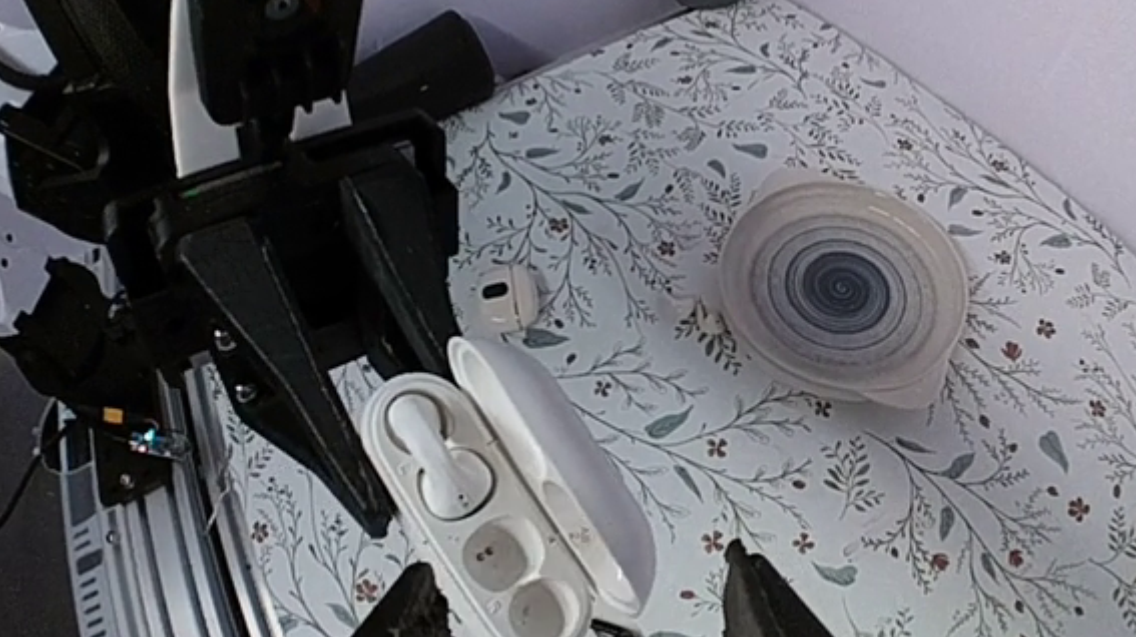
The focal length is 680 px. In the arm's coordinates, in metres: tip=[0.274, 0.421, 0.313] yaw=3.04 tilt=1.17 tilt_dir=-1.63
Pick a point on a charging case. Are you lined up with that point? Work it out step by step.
Charging case: at (553, 555)
Going straight down, the gripper lands at: (606, 625)
Offset right in the picture ≈ -0.008 m
Offset up in the picture ≈ 0.013 m
Picture right, in the arm's axes = (cos(yaw), sin(yaw)) = (cos(3.04), sin(3.04)) = (-0.995, 0.101)
Picture up, in the arm's axes = (-sin(yaw), cos(yaw)) = (-0.101, -0.995)
Move = offset right · picture right + offset up · picture up = -0.008 · (-0.995, 0.101) + 0.013 · (-0.101, -0.995) = (0.007, -0.014) m
Target = tip + move = (0.274, 0.421) + (0.007, -0.014) = (0.281, 0.407) m
Length of the move = √(0.007² + (-0.014)²) = 0.016 m
Lined up (within 0.02 m)? 0.016 < 0.02, so yes
